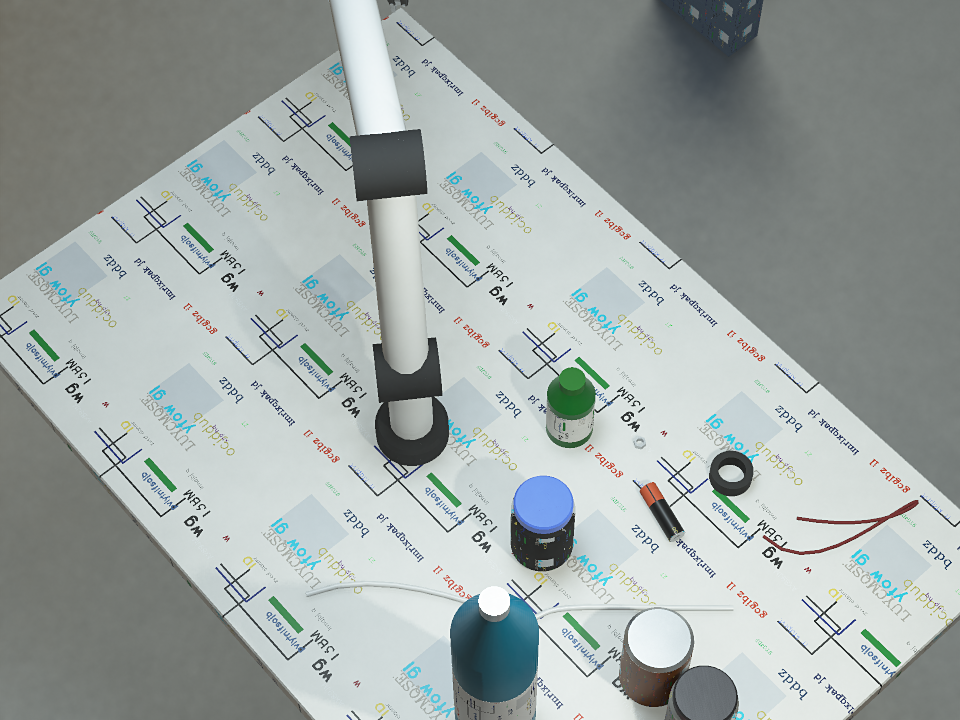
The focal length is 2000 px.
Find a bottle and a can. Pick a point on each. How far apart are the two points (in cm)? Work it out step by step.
Bottle: at (570, 408), depth: about 226.5 cm
Can: at (654, 655), depth: about 209.2 cm
Offset across the image: about 26.6 cm
Depth offset = 226.5 - 209.2 = 17.3 cm
Distance = sqrt(offset across the image^2 + depth offset^2) = sqrt(26.6^2 + 17.3^2) = 31.7 cm
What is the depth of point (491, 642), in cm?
193.2
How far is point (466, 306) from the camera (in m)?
2.44
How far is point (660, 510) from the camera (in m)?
2.27
